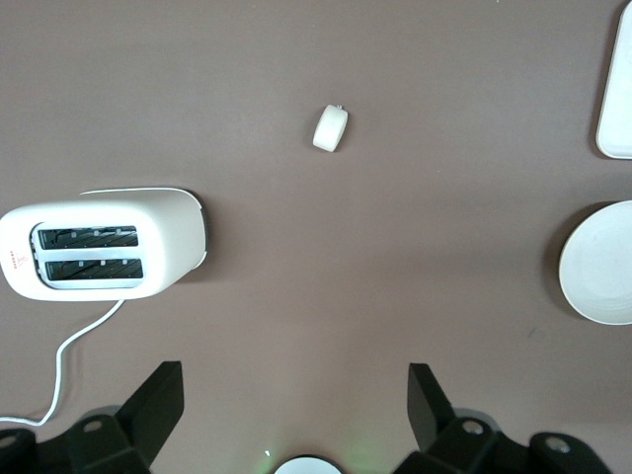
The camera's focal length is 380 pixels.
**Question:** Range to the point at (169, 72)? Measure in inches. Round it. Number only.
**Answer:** 22

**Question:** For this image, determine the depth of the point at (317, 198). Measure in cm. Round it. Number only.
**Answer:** 60

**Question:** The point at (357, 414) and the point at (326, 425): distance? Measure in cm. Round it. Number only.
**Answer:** 6

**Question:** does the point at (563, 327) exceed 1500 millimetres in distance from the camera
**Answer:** No.

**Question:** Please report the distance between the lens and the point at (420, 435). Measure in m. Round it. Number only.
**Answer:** 0.13

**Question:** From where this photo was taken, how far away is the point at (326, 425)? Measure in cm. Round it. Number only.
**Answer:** 69

